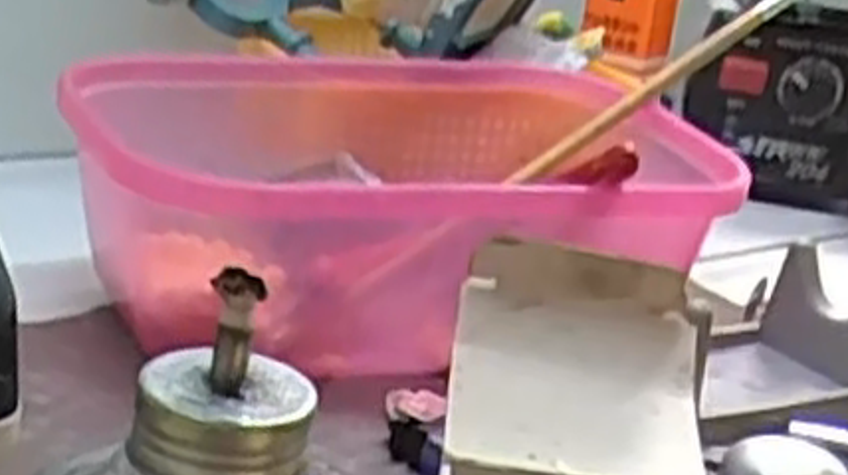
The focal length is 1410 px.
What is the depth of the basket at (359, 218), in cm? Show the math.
Edges: (84, 197), (748, 197)
True size ≈ 20.5 cm
Apparent size = 748 - 84 = 664 px
Depth = focal length · true size / apparent size = 1410 · 20.5 / 664 = 43.5 cm
